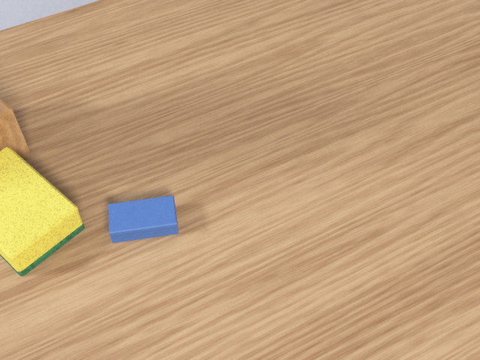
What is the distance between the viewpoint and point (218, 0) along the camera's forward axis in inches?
26.20

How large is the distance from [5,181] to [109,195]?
8.0 cm

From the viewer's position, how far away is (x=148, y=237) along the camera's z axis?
1.567ft

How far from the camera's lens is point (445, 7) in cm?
65.4

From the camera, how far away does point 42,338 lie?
0.430 m

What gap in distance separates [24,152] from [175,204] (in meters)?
0.140

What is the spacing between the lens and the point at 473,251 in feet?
1.541

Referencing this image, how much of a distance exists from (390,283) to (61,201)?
0.829ft

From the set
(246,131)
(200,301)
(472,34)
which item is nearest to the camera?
(200,301)

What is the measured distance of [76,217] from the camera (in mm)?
469

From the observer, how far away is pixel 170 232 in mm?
478

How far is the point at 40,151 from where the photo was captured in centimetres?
53.6

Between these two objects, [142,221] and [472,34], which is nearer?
[142,221]

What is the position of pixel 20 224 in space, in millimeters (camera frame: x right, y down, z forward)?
(-161, 33, 454)

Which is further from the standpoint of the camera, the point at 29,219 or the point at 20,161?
the point at 20,161

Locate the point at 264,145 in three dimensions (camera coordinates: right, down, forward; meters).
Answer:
(0.021, -0.030, 0.537)

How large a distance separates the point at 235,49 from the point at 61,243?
264 mm
